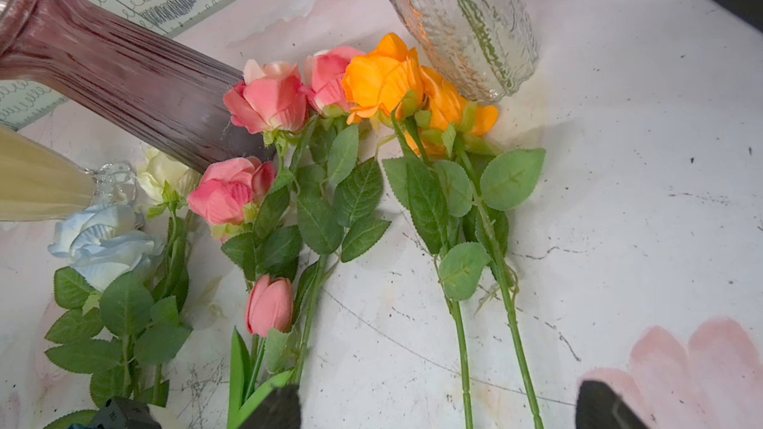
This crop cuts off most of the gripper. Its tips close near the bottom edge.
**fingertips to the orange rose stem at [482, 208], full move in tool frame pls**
Right: 2.9 cm / down: 4.9 cm / forward: 16.6 cm

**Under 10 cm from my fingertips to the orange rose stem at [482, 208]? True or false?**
False

